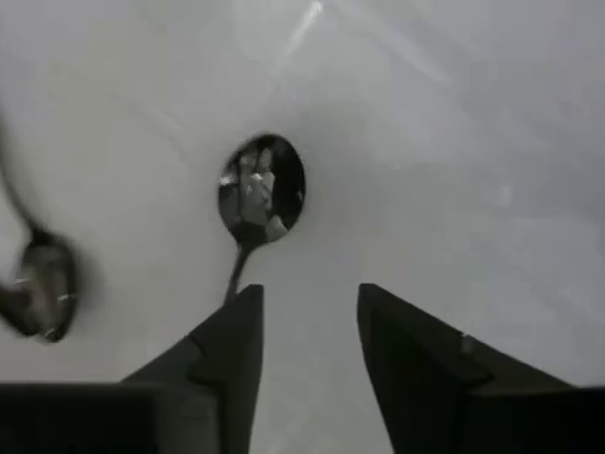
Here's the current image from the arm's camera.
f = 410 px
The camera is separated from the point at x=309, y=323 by 21 cm.
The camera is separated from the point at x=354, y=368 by 21 cm.
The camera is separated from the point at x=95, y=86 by 19 cm.
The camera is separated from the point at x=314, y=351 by 21 cm.
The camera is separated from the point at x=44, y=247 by 20 cm.
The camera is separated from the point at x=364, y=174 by 19 cm.
